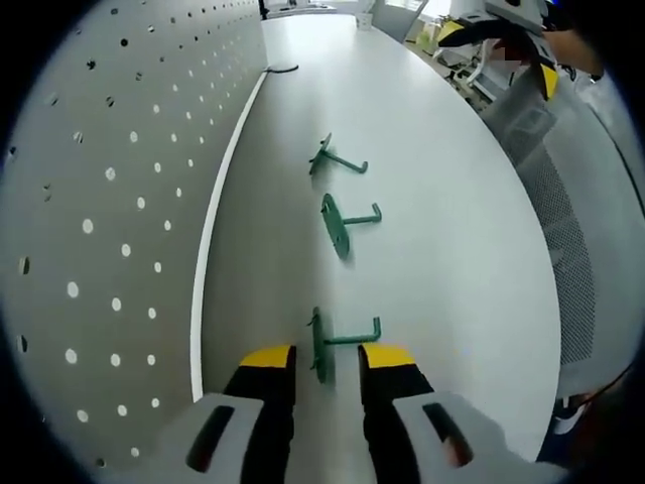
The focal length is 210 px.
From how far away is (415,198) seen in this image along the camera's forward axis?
164 mm

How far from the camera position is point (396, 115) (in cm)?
21.2

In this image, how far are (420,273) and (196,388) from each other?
18.0 centimetres

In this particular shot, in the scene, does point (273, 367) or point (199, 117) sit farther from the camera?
point (199, 117)

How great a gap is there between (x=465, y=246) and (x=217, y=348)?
20.2cm

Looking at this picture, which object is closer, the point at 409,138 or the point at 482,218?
the point at 482,218

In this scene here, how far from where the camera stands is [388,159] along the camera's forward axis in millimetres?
181

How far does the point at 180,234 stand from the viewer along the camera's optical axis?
0.379 ft

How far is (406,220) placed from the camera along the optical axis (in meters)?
0.156

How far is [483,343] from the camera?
117 mm

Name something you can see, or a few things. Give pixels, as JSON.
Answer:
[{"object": "grey mesh chair", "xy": [564, 232]}, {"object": "dark cable", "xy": [282, 71]}, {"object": "white perforated mounting board", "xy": [111, 202]}]

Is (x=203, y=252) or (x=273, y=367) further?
(x=203, y=252)

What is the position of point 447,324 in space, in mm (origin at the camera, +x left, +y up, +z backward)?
(-86, -55, -126)

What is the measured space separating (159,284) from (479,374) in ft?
0.732

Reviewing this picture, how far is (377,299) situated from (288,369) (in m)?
0.073

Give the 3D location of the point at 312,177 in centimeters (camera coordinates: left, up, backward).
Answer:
(1.1, 5.7, -17.2)

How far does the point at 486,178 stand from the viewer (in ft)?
0.581

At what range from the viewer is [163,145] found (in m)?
0.088
